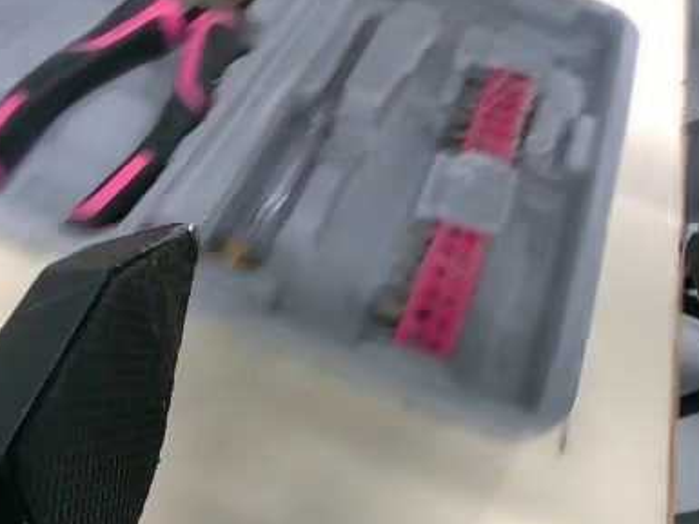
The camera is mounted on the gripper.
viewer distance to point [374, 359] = 0.187 metres
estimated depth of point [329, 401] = 0.193 metres
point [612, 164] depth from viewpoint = 0.243 metres
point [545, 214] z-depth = 0.232 metres
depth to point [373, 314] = 0.206 metres
